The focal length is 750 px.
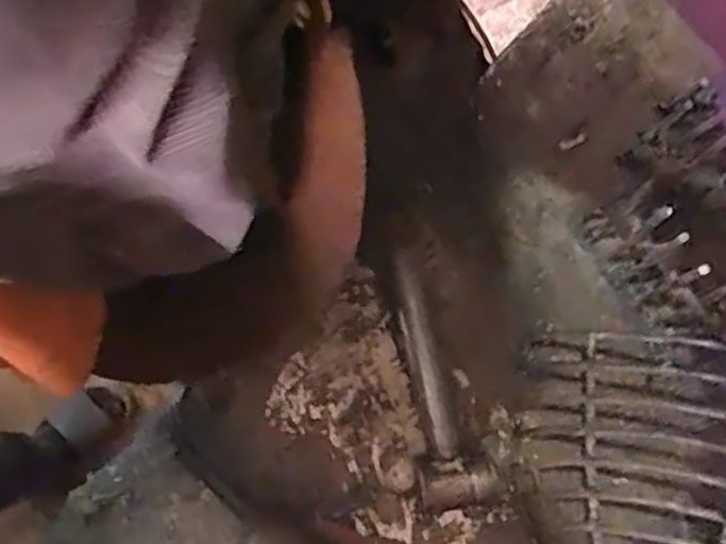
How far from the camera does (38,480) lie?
1252 mm

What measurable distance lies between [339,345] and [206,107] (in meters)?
0.332

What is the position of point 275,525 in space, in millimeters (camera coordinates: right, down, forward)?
(-55, 159, 472)

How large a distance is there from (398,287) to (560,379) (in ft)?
0.434

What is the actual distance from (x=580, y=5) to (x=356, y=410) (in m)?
0.345

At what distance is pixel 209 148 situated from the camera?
238mm

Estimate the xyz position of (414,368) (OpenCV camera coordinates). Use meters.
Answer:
(0.035, 0.066, 0.514)

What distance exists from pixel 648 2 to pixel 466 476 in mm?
380

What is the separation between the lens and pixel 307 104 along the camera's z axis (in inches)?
11.03

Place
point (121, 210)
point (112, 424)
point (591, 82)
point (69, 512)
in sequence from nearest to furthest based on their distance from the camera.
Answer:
point (121, 210) < point (69, 512) < point (591, 82) < point (112, 424)

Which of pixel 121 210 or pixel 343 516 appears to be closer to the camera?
pixel 121 210

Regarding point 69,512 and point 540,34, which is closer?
point 69,512

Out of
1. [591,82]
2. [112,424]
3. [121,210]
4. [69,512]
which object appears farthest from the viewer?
[112,424]

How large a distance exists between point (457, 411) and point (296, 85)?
1.049 feet

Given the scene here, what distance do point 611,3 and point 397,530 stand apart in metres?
0.418

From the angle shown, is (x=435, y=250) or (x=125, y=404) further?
(x=125, y=404)

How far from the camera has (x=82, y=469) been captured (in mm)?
1283

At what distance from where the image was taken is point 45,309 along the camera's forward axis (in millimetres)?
290

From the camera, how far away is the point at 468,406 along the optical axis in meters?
0.531

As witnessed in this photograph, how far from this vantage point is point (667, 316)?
1.742 feet

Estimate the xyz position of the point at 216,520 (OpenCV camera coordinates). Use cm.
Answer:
(-10.0, 17.0, 51.5)

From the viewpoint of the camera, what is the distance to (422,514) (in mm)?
515

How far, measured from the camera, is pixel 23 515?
131.1cm
